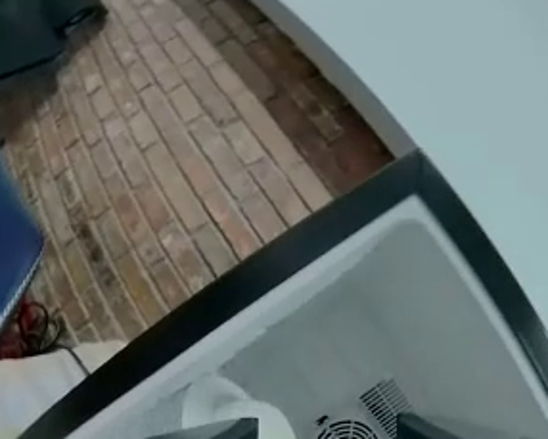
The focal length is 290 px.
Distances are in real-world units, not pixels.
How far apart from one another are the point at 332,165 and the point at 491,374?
519 mm

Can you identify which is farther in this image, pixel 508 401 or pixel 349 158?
pixel 349 158

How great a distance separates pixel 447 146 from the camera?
45.0cm

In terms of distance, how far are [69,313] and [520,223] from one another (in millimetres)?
950

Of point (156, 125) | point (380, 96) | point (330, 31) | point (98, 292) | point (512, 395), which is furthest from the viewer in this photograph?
point (156, 125)

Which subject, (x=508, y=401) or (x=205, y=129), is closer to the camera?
(x=508, y=401)

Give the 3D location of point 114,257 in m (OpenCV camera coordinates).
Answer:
(-0.354, 0.073, 0.617)

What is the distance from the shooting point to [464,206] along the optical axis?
0.454ft

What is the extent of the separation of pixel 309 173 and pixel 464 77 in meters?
0.373

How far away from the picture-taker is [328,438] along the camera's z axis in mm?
274

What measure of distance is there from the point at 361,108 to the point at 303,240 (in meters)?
0.504

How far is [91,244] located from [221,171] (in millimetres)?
341

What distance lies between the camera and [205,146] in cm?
65.7

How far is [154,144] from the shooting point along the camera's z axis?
67.8cm

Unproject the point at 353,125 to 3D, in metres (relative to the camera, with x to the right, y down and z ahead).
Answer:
(0.169, -0.213, 0.627)

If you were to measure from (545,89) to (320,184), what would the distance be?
0.559m

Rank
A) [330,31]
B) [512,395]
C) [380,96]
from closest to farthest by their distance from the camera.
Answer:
1. [512,395]
2. [380,96]
3. [330,31]

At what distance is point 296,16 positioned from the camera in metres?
0.571

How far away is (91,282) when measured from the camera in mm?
611

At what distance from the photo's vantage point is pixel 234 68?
711mm

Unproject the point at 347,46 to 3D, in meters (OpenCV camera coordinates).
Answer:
(0.128, -0.340, 0.528)

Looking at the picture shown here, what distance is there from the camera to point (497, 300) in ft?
0.397

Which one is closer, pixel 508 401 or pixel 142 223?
pixel 508 401
